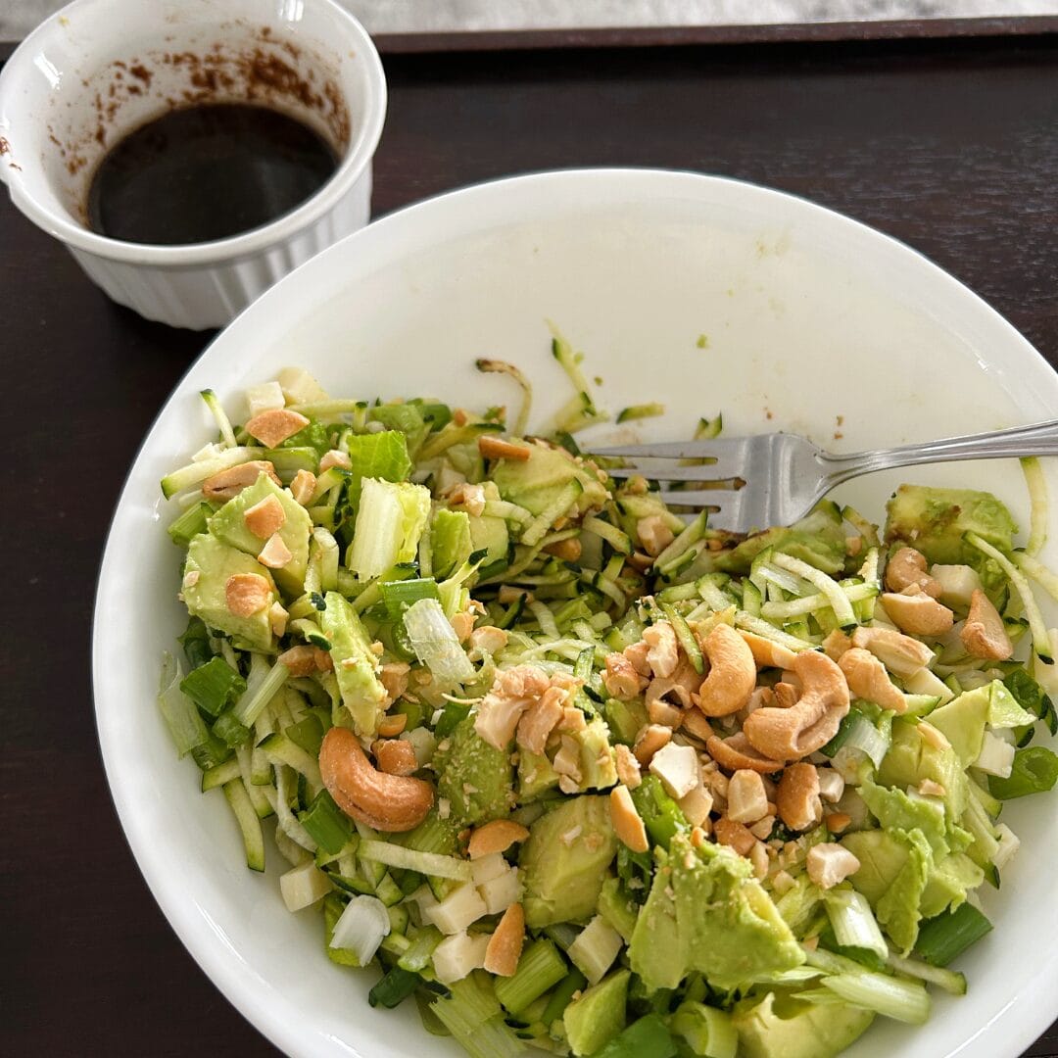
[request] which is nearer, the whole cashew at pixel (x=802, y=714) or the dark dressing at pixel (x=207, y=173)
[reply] The whole cashew, it seems.
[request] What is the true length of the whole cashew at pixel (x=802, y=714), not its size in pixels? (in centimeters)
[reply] Estimated 2.4 centimeters.
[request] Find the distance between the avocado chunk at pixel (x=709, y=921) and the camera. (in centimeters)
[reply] 31.6 centimeters from the camera.
